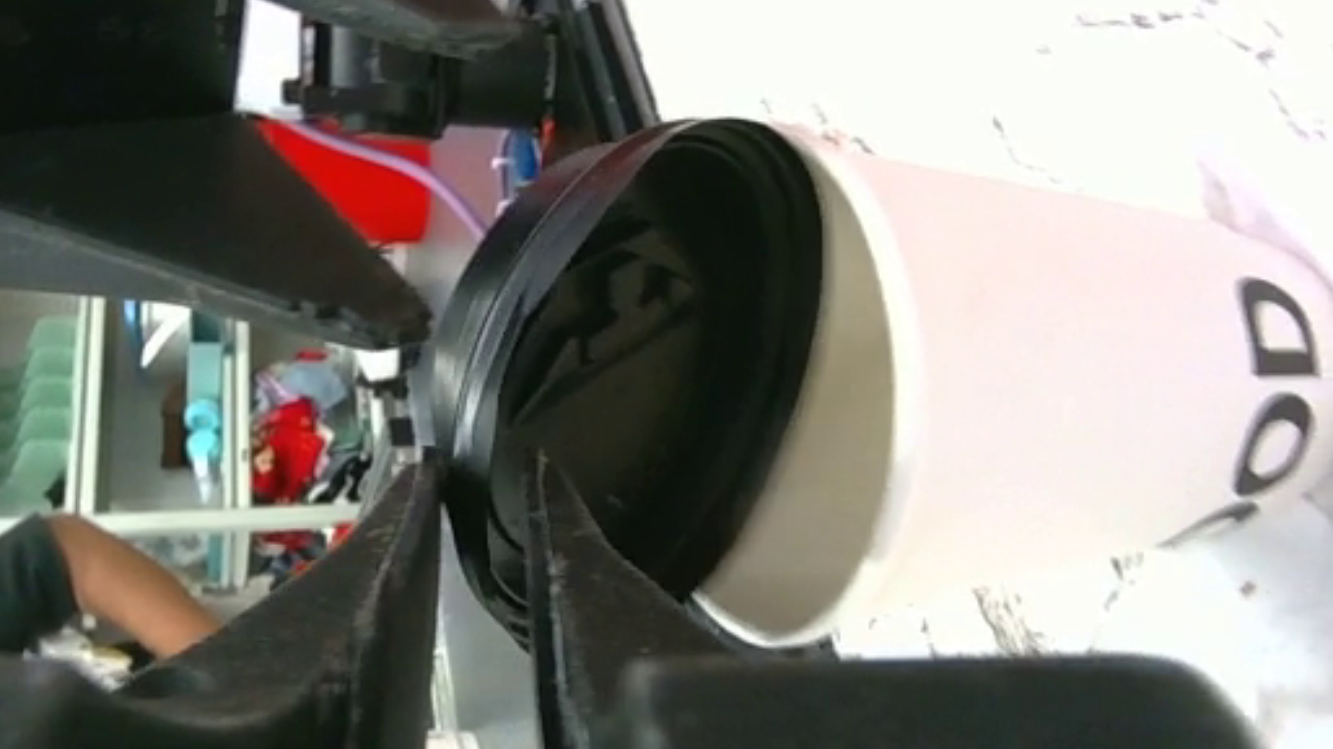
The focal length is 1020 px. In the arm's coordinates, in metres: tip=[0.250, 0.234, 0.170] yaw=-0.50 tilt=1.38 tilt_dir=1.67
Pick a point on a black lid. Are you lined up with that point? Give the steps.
Black lid: at (626, 330)
Going straight down, the gripper lands at: (515, 481)
Error right in the picture ≈ -0.004 m
Error up in the picture ≈ 0.023 m
Picture right, in the arm's axes = (cos(yaw), sin(yaw)) = (cos(-0.50), sin(-0.50)) = (0.878, -0.479)
Picture up, in the arm's axes = (-sin(yaw), cos(yaw)) = (0.479, 0.878)
Move = error right × picture right + error up × picture up = -0.004 × (0.878, -0.479) + 0.023 × (0.479, 0.878) = (0.008, 0.022) m
New position = tip + move = (0.250, 0.234) + (0.008, 0.022) = (0.258, 0.256) m
Length of the move = √(0.008² + 0.022²) = 0.023 m
Lined up (within 0.02 m)? 0.023 ≥ 0.02, so no
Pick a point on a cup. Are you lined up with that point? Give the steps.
Cup: at (1051, 379)
Going straight down, the gripper lands at: (515, 481)
Error right in the picture ≈ 0.031 m
Error up in the picture ≈ 0.014 m
Picture right, in the arm's axes = (cos(yaw), sin(yaw)) = (cos(-0.50), sin(-0.50)) = (0.878, -0.479)
Picture up, in the arm's axes = (-sin(yaw), cos(yaw)) = (0.479, 0.878)
Move = error right × picture right + error up × picture up = 0.031 × (0.878, -0.479) + 0.014 × (0.479, 0.878) = (0.034, -0.003) m
New position = tip + move = (0.250, 0.234) + (0.034, -0.003) = (0.284, 0.231) m
Length of the move = √(0.034² + (-0.003)²) = 0.034 m
Lined up (within 0.02 m)? 0.034 ≥ 0.02, so no
